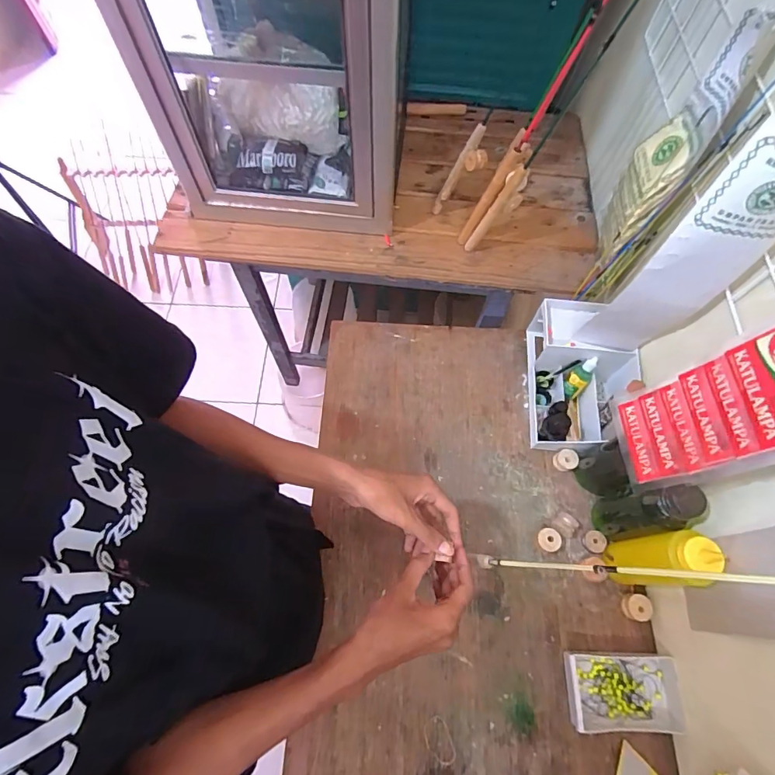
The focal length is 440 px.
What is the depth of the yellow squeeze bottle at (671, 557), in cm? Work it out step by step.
Opposite edges: (602, 557), (725, 557)
Actual span ~ 15.8 cm
Span in the image = 725 - 602 = 123 px
Depth = focal length * actual span / span in the image = 440 * 15.8 / 123 = 56.5 cm
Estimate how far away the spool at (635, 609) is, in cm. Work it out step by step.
Opposite edges: (621, 607), (653, 607)
Actual span ~ 4.5 cm
Span in the image = 653 - 621 = 32 px
Depth = focal length * actual span / span in the image = 440 * 4.5 / 32 = 61.9 cm
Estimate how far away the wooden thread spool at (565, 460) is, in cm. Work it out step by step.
Opposite edges: (552, 460), (579, 460)
Actual span ~ 4.4 cm
Span in the image = 579 - 552 = 27 px
Depth = focal length * actual span / span in the image = 440 * 4.4 / 27 = 71.7 cm
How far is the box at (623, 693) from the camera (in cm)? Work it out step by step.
Opposite edges: (567, 695), (679, 695)
Actual span ~ 14.7 cm
Span in the image = 679 - 567 = 112 px
Depth = focal length * actual span / span in the image = 440 * 14.7 / 112 = 57.8 cm
